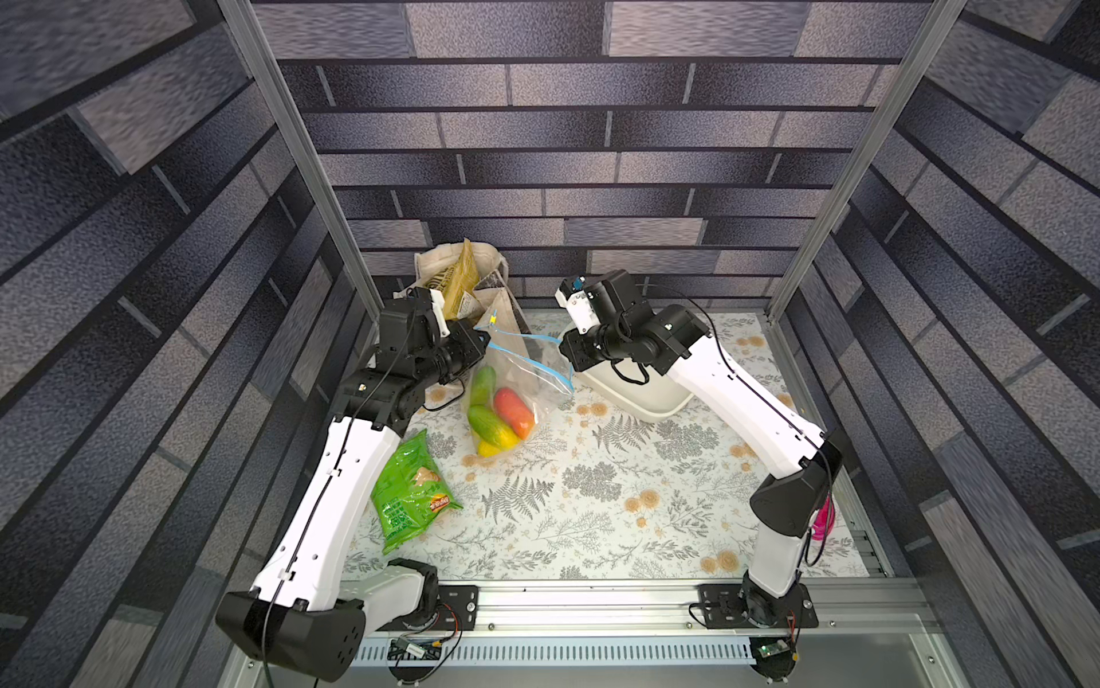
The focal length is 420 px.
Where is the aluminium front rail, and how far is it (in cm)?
(651, 636), 73.1 cm
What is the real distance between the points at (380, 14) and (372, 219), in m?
0.43
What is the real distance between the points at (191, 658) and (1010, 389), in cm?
129.9
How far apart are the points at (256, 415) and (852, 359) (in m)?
1.25
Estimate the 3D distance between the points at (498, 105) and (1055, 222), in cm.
89.9
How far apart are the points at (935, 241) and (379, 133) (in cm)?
108.7
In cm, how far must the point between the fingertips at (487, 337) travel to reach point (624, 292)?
27.2
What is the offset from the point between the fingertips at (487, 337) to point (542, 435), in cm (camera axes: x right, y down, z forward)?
8.7, 22.4, 26.2
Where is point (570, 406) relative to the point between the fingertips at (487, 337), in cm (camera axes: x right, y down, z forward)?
15.5, 16.1, 30.9
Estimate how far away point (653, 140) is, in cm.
90.3
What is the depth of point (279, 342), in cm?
83.9
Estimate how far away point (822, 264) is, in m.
1.06
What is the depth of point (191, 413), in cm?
62.9
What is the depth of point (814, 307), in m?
1.09
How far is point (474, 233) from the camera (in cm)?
107.0
